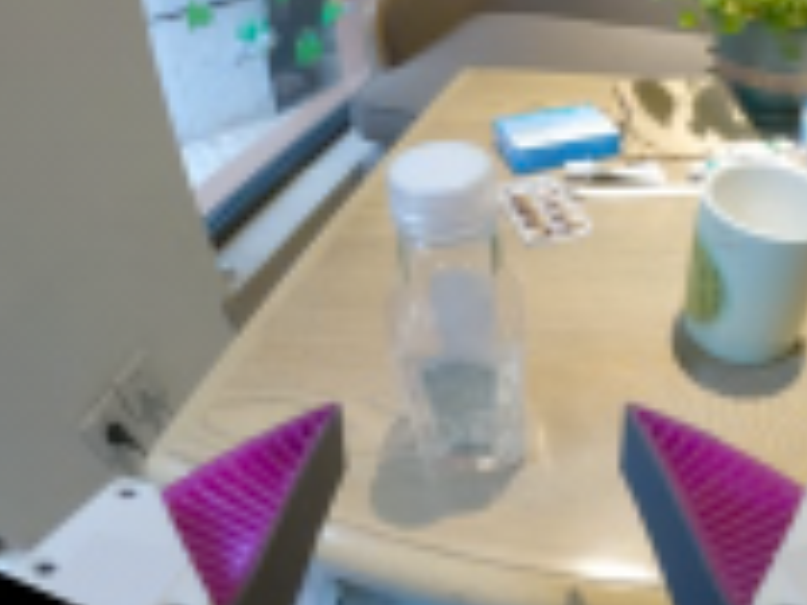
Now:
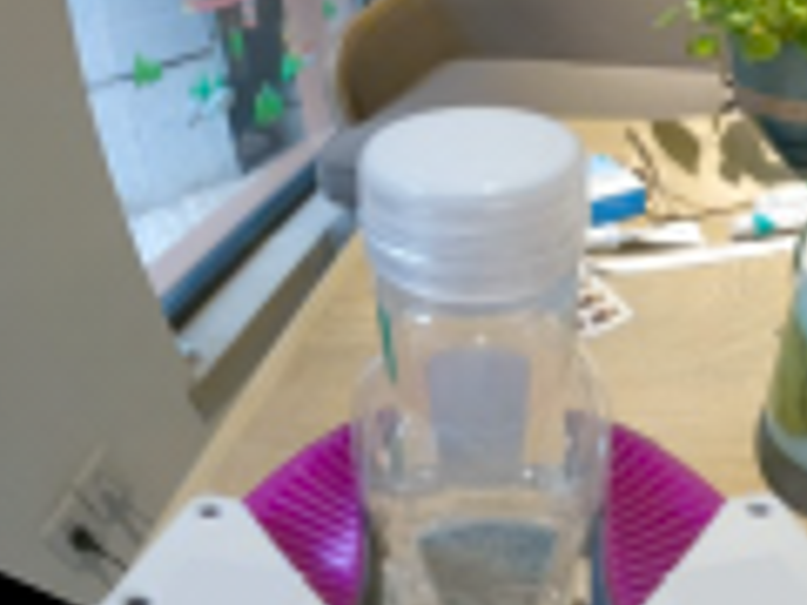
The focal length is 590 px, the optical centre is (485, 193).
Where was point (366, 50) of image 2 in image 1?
[402, 2]
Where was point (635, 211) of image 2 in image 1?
[610, 151]
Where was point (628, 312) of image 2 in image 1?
[591, 226]
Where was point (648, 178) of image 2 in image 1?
[625, 126]
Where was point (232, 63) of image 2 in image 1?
[273, 9]
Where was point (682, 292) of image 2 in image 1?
[637, 216]
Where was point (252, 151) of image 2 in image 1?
[289, 90]
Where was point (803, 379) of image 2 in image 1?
[698, 276]
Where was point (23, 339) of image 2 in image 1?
[80, 249]
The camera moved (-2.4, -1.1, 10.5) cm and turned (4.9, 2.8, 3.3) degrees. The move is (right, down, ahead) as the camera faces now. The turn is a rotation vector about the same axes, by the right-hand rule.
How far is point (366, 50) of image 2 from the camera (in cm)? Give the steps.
Same point in image 1: (402, 2)
Lens distortion: too large to triangulate
Depth ~ 124.6 cm
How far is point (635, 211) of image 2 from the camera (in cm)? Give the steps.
Same point in image 1: (610, 151)
Lens distortion: small
With the camera's turn undone = (610, 151) rotated by (-4.9, -2.8, -3.3) degrees = (579, 195)
Shift in x = 579 - 635 = -56 px
Pixels from centre = 579 - 485 = 94 px
Depth = (focal length * move right - pixels from centre * move ahead) / shift = (590 * (-2.4) - 94 * 10.5) / (-56) = (-1416 - 987) / (-56) = -2403 / (-56) = 42.9 cm
